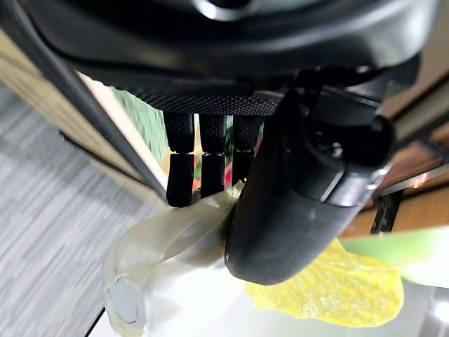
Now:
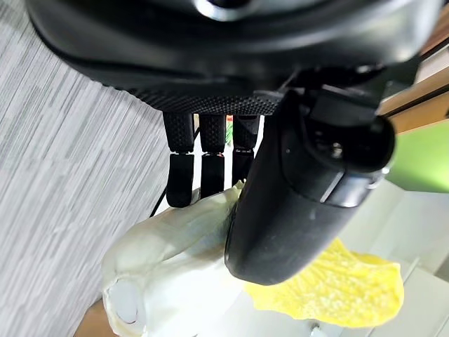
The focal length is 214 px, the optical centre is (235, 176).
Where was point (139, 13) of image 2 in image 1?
on the gripper
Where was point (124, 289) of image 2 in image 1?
moved
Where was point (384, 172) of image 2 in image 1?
on the gripper
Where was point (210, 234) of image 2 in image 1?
moved
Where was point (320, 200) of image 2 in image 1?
on the gripper
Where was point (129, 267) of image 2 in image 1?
moved
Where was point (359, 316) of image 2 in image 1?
moved
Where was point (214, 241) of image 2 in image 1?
moved
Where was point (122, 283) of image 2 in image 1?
moved
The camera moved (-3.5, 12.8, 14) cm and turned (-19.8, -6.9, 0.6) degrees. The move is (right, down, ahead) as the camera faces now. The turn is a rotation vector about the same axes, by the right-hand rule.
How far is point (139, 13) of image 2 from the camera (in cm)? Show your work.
Match in image 1: it moves with the camera, so can't triangulate
Depth by eye: about 4.2 cm
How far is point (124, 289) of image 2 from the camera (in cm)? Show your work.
Match in image 1: it moved, so can't triangulate
Depth by eye: about 10.6 cm
